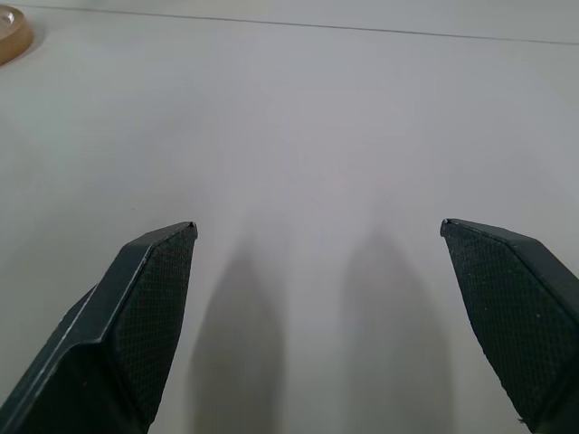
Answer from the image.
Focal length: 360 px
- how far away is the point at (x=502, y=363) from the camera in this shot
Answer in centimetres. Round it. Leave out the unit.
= 7
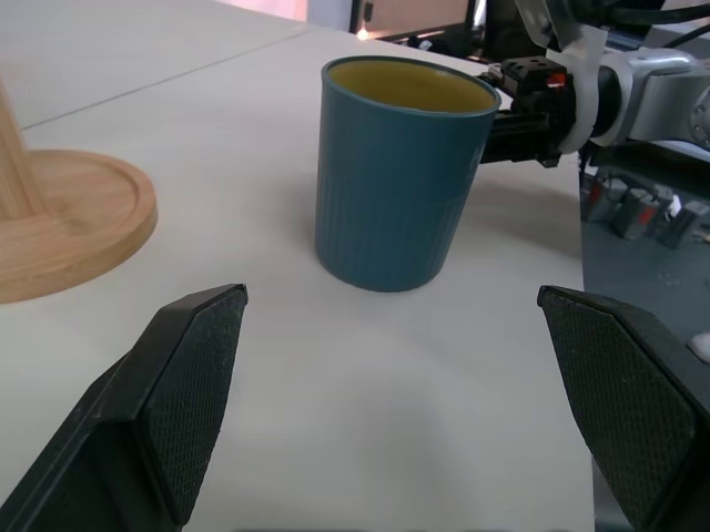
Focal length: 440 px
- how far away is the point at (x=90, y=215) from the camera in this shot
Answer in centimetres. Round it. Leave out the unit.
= 23
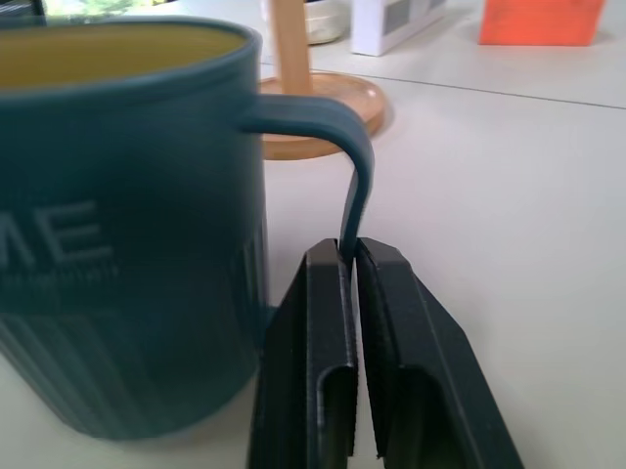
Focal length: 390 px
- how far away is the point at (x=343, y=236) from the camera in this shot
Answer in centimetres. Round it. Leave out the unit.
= 9
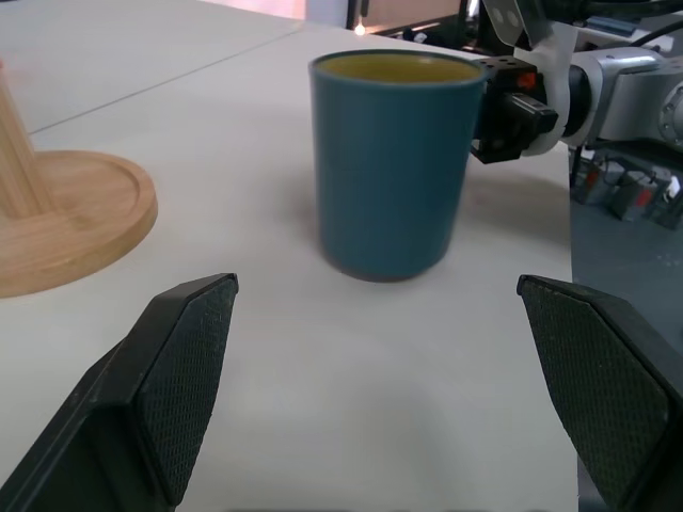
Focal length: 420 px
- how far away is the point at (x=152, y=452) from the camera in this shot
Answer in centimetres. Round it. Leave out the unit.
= 6
